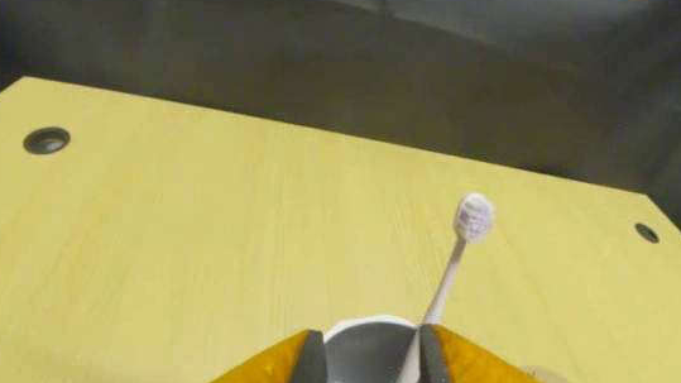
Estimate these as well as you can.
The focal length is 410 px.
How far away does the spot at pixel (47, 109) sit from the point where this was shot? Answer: 42 cm
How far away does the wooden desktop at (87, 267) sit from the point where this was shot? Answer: 26 cm
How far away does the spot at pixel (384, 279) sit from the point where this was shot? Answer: 35 cm
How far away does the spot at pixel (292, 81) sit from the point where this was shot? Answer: 54 cm
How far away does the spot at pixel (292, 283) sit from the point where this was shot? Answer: 32 cm
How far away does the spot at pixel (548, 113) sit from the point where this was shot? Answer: 58 cm
